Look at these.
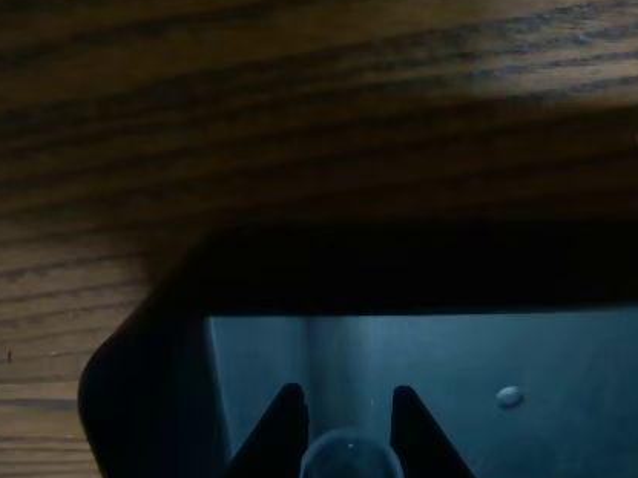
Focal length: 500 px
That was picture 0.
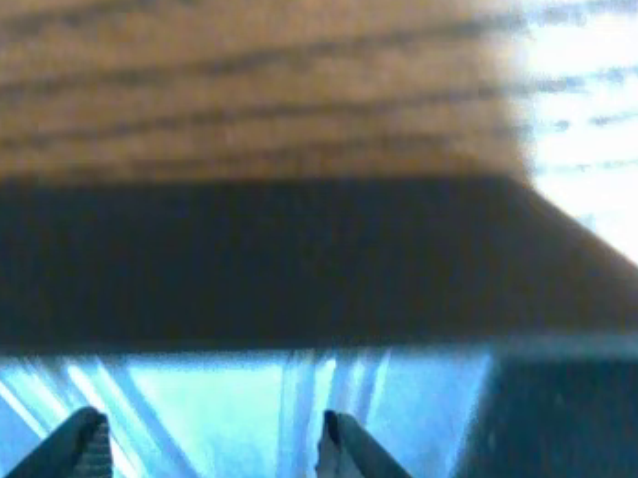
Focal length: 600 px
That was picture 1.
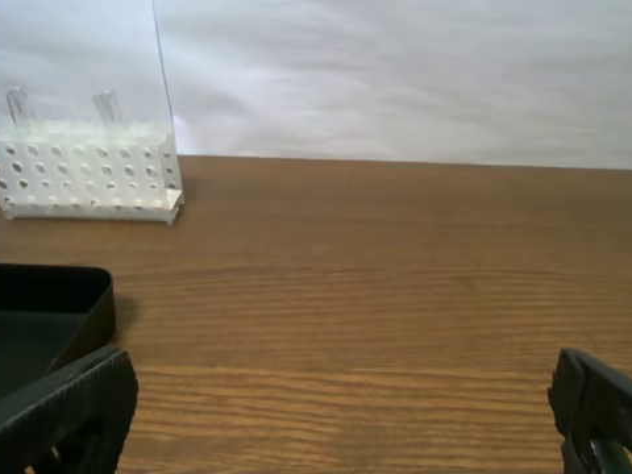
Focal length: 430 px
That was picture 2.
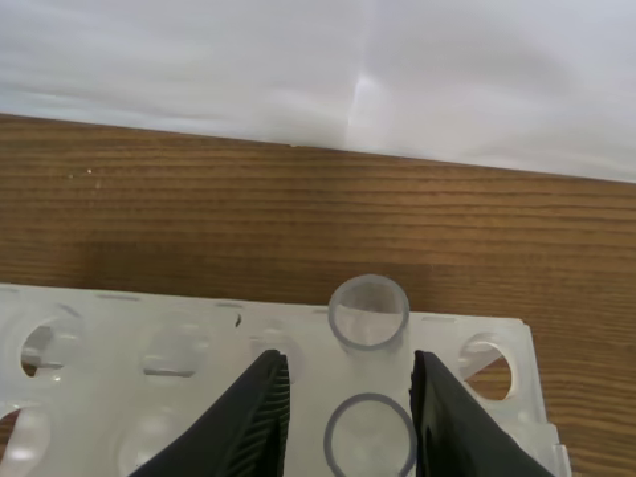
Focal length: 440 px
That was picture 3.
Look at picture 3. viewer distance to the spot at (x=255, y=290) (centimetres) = 22.8
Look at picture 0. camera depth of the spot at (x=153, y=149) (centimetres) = 10.7
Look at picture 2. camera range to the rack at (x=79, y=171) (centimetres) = 44.8
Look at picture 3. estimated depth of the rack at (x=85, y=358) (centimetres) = 11.6
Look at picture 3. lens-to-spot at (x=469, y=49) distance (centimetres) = 21.4
